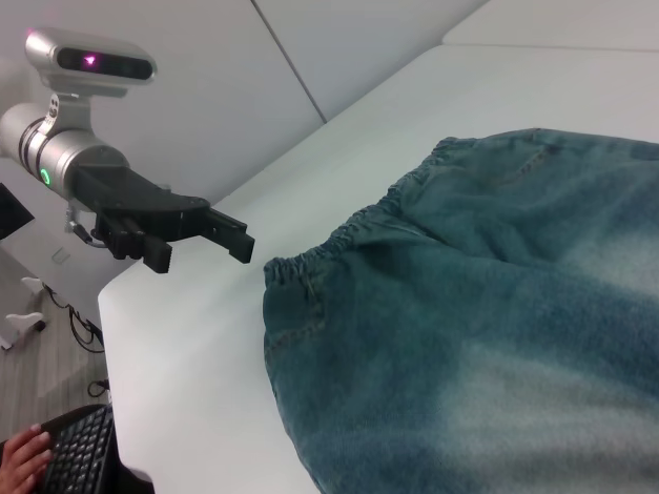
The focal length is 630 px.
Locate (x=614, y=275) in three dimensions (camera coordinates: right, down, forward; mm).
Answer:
(174, 18, 391)

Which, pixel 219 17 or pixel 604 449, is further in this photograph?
pixel 219 17

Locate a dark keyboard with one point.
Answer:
[74, 467]

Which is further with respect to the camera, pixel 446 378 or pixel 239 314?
pixel 239 314

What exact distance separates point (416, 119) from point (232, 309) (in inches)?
12.59

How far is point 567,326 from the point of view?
14.52 inches

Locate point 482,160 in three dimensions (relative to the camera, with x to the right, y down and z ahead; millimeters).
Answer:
(136, -77, 562)

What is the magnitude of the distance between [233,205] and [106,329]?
0.747ft

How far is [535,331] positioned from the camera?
0.381 m

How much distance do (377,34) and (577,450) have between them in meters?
0.725

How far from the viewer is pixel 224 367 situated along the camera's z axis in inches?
21.72

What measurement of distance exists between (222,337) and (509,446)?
325mm

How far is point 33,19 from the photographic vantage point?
0.732 meters

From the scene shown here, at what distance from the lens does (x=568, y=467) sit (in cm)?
30.8

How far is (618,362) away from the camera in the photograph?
33.5 centimetres

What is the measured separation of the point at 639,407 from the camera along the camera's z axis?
311 millimetres

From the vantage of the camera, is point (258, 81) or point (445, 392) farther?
point (258, 81)

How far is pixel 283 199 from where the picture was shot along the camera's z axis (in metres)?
0.786
